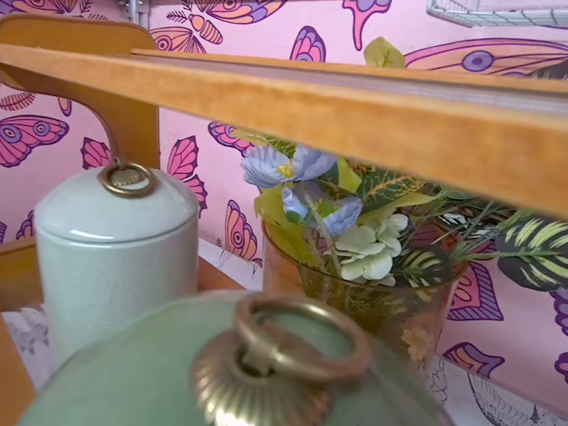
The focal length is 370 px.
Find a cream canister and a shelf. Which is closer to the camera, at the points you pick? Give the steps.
Cream canister: at (117, 253), depth ≈ 14.7 cm
Shelf: at (398, 117), depth ≈ 4.6 cm
Comparison: 4.6 < 14.7
Answer: shelf
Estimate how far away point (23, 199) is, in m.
0.59
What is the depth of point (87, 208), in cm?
15.3
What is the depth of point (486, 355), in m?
0.41
